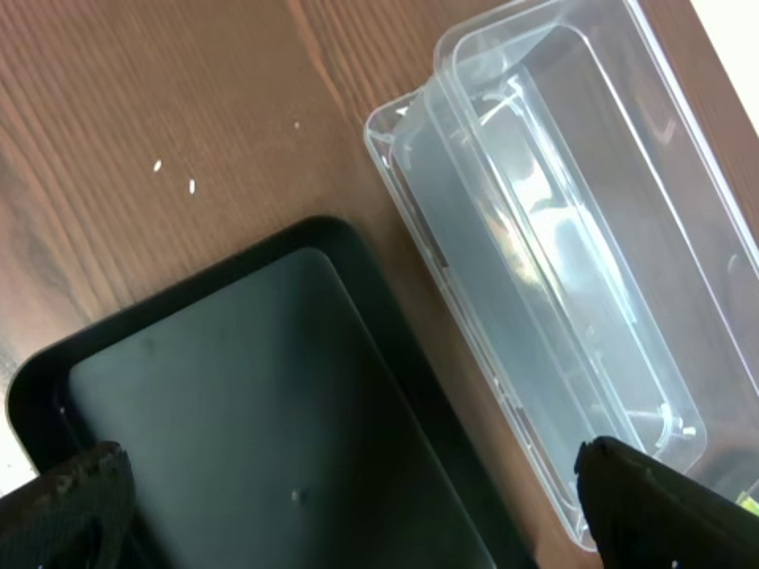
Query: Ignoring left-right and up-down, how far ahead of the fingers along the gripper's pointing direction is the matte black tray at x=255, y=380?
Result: 6.6 inches
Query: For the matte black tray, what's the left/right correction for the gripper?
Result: Left by 2.1 inches
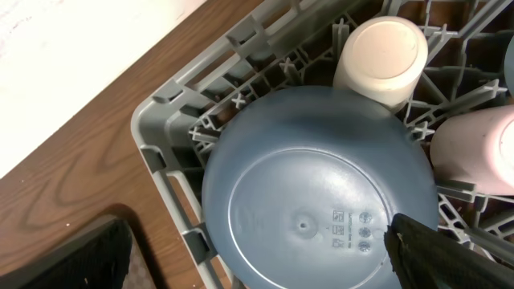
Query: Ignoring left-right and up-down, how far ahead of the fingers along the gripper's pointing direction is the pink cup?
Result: 3.6 inches
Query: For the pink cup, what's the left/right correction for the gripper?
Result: Right by 5.9 inches
